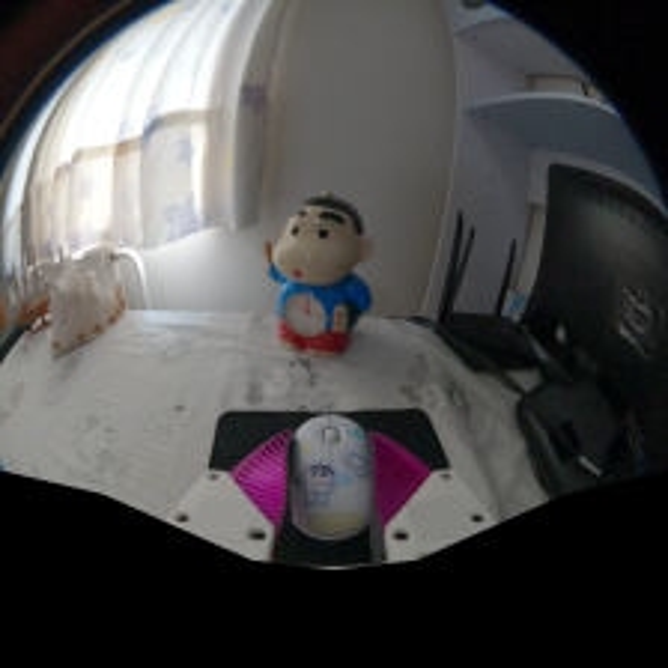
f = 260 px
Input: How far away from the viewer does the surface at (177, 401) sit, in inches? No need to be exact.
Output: 11
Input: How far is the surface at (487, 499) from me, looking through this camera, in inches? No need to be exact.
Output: 8
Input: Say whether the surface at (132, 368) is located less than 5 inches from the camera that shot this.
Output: No
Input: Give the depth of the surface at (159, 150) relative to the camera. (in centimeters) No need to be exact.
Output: 35
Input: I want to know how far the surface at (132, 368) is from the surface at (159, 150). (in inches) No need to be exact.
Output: 18
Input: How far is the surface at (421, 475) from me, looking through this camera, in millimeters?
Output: 99
